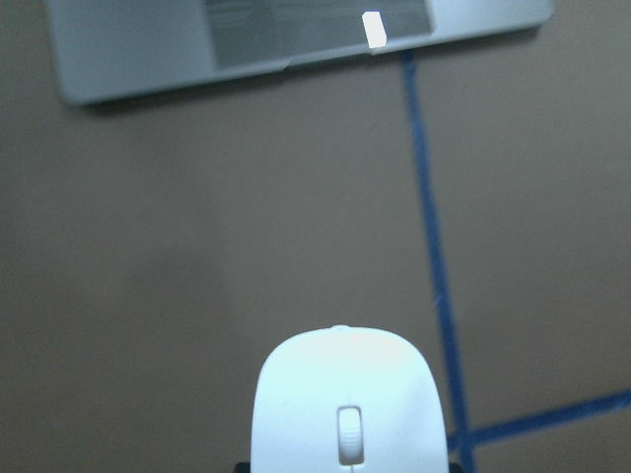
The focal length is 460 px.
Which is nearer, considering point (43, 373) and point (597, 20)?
point (43, 373)

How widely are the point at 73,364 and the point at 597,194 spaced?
13.15 inches

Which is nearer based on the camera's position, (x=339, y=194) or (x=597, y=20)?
(x=339, y=194)

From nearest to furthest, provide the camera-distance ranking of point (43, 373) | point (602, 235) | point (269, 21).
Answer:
point (43, 373) < point (269, 21) < point (602, 235)

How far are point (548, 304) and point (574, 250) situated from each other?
0.039 meters

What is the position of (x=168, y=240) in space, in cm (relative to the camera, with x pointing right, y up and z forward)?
(-8.4, -0.1, 26.1)

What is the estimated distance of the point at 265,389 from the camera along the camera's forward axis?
120 millimetres

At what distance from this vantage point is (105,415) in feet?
0.820

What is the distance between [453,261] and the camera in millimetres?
284

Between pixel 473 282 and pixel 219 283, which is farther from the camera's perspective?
pixel 473 282

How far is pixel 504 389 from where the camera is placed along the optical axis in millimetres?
283

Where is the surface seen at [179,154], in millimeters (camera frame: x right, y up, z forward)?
(-79, 49, 266)

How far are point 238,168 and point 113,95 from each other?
0.081 meters

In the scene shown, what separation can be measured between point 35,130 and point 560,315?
1.088 ft

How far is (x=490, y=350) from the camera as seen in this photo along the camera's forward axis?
28.4cm

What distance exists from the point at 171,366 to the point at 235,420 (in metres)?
0.047

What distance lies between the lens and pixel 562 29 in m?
0.302

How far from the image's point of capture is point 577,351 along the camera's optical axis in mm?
291

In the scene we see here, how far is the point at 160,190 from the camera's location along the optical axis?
0.263 meters

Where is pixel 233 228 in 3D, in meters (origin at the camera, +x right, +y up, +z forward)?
(-0.048, 0.006, 0.267)

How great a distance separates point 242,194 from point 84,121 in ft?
0.319

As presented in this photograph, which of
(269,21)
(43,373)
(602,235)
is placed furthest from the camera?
(602,235)

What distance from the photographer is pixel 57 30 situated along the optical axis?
261 mm
